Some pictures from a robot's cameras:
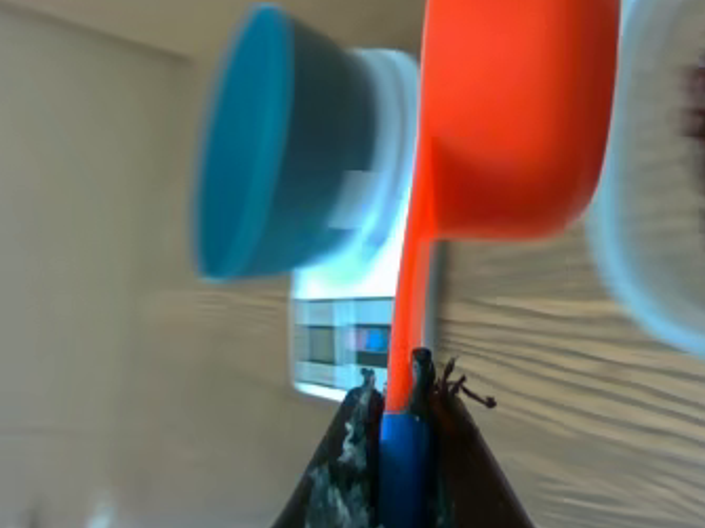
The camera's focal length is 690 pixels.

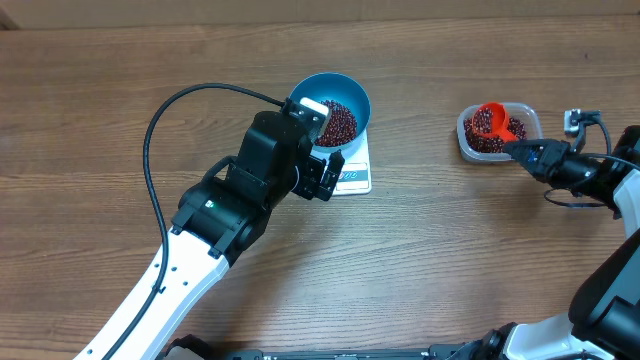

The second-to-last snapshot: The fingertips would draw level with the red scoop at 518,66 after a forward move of 2.5 centimetres.
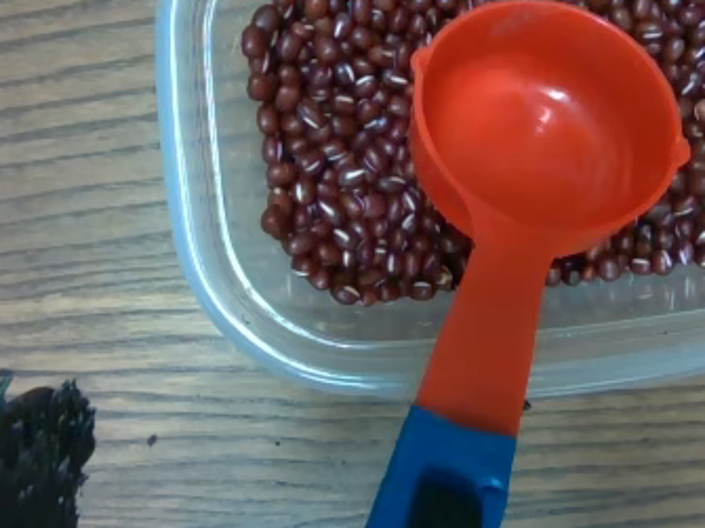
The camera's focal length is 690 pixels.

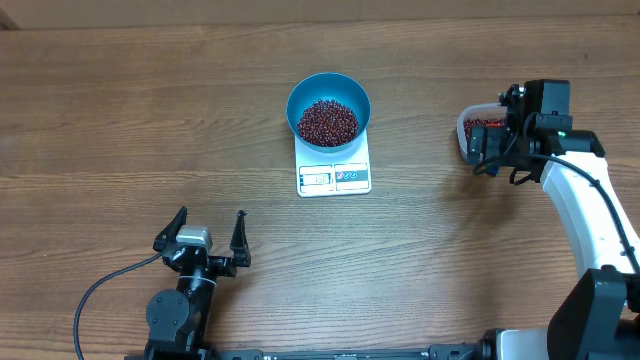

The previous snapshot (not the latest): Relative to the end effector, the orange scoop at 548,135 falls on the right.
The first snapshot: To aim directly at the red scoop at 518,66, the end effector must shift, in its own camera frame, up.
